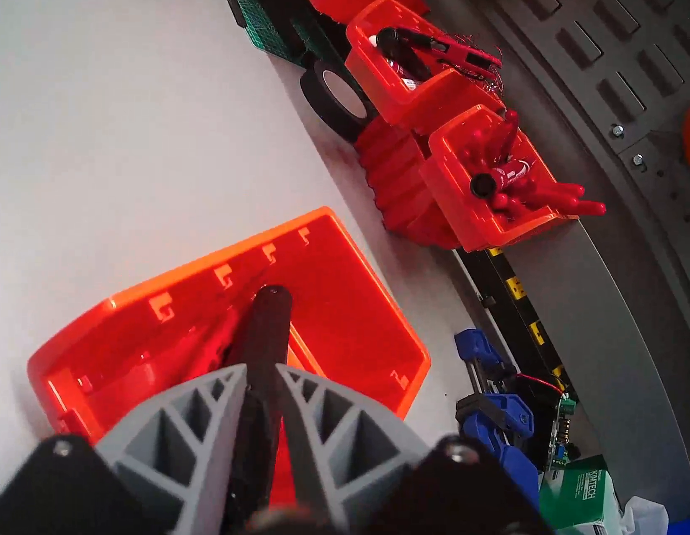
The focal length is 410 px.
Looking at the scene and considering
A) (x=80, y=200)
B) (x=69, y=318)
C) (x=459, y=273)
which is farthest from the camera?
(x=459, y=273)

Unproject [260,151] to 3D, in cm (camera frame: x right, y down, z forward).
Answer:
(-7.1, -10.2, 34.6)

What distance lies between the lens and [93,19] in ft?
0.860

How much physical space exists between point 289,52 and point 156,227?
0.390m

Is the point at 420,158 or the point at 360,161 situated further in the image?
the point at 360,161

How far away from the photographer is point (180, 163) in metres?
0.263

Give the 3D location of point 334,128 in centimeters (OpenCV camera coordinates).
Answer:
(-0.9, -16.7, 48.8)

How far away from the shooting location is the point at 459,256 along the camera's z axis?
0.594 meters

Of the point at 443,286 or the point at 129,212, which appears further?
the point at 443,286

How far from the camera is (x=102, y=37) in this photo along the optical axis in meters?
0.261

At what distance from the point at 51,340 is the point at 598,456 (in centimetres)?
52.7

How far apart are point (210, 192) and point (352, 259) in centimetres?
12.1

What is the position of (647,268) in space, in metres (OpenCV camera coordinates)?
(0.310, 0.002, 0.417)

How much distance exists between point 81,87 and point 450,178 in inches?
10.79

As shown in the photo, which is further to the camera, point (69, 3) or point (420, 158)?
point (420, 158)

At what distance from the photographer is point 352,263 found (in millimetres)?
218

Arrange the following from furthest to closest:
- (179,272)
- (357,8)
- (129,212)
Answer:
(357,8) → (129,212) → (179,272)

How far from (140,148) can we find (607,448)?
0.504 m

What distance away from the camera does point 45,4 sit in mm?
231

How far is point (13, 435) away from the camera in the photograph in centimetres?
12.3

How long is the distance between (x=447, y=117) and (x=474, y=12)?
19.5cm

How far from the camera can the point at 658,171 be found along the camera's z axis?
39.8 centimetres

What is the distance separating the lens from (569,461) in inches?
19.14
